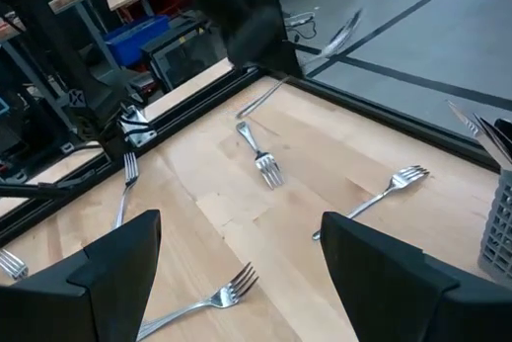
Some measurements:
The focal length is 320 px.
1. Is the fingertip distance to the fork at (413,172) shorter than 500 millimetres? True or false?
true
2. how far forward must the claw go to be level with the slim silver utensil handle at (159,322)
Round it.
20 centimetres along the approach axis.
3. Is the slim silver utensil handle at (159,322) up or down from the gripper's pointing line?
The gripper should go down.
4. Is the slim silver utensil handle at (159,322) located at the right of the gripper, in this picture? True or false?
false
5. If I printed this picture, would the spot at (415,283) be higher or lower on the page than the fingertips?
In the picture, the spot at (415,283) appears lower than the fingertips.
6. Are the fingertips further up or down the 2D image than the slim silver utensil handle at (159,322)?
The fingertips are further up in the 2D image.
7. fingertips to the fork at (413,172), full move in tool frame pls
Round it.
The gripper should go 25 centimetres right, 10 centimetres down and 28 centimetres forward.
